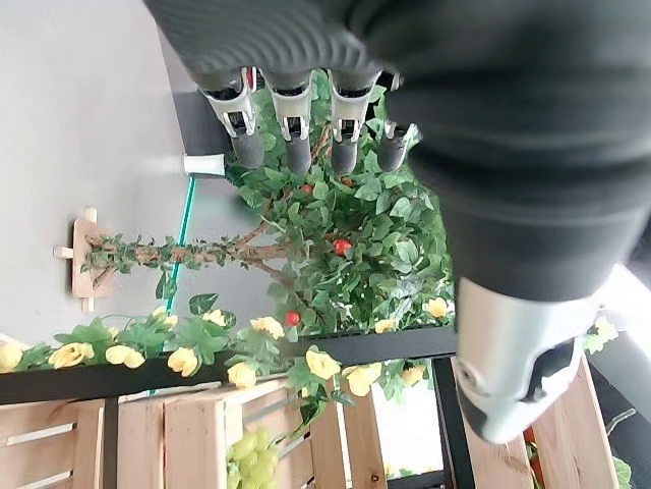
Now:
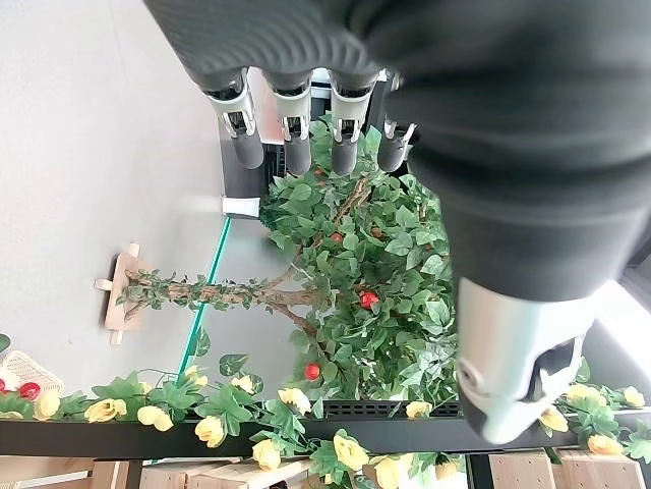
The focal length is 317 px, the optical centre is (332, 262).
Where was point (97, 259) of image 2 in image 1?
[52, 226]
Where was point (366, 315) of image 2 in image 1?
[340, 261]
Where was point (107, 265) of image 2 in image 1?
[64, 232]
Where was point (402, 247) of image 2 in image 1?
[371, 192]
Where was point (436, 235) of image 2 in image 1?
[404, 178]
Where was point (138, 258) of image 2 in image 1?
[97, 222]
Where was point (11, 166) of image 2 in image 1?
out of view
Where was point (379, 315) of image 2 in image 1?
[353, 260]
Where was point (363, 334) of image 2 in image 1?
[339, 280]
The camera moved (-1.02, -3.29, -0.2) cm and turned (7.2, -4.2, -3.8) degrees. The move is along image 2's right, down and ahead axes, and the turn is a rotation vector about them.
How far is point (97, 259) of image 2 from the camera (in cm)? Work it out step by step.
In image 1: (52, 226)
Lens distortion: small
With the camera's turn undone = (52, 226) rotated by (-7.2, 4.2, 3.8) degrees = (95, 250)
Shift in y = 250 - 259 = -9 px, too small to triangulate
Depth by eye ≈ 125.4 cm
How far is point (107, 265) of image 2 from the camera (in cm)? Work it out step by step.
In image 1: (64, 232)
Lens distortion: small
With the camera's turn undone = (64, 232) rotated by (-7.2, 4.2, 3.8) degrees = (104, 257)
Shift in y = 257 - 265 = -8 px, too small to triangulate
Depth by eye ≈ 131.1 cm
